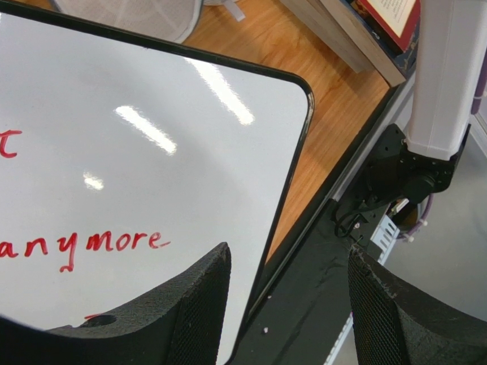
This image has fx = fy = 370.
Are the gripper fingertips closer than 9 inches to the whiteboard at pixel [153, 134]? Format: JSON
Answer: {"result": true}
